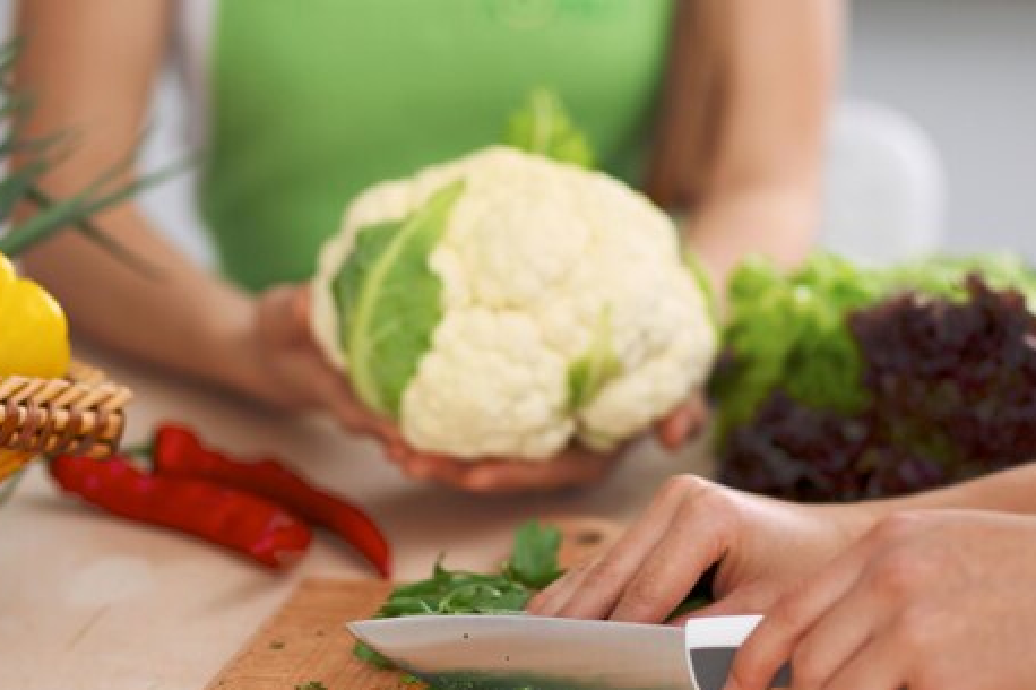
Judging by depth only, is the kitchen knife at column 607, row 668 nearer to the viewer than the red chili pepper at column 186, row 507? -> Yes
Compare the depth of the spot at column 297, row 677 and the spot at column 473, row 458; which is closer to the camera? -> The spot at column 297, row 677
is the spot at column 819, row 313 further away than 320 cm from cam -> No
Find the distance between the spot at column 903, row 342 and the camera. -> Around 143 cm
